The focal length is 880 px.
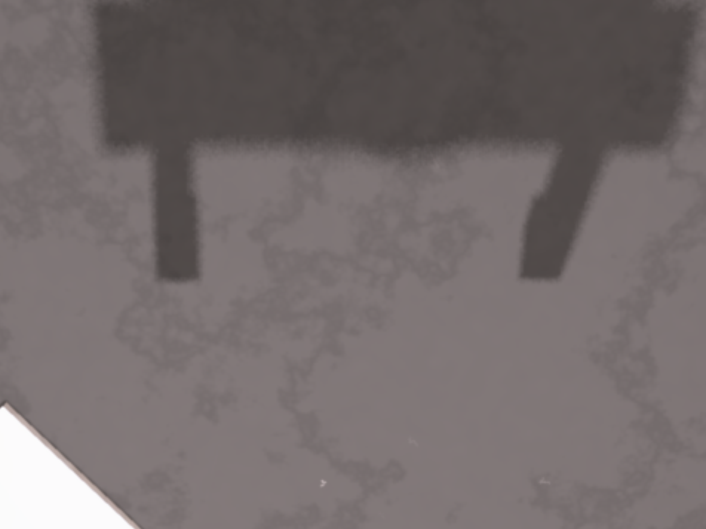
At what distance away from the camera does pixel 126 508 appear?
9.96 inches

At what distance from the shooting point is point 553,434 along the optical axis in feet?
0.816

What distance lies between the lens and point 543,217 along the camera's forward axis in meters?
0.226

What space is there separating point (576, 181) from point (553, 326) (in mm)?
40

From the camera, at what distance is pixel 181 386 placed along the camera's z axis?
0.786 feet

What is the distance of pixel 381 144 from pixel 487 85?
0.029 meters

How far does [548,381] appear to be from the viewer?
0.243 metres

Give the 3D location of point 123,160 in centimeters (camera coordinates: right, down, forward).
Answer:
(-5.6, -2.6, 21.7)

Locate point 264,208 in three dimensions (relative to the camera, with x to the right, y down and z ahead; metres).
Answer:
(-0.022, -0.014, 0.222)

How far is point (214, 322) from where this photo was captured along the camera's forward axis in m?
0.233

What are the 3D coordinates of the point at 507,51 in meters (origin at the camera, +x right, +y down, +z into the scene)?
(0.037, -0.051, 0.210)

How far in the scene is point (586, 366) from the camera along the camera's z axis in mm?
241

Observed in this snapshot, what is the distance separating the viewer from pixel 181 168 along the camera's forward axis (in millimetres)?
218

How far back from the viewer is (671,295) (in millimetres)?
235
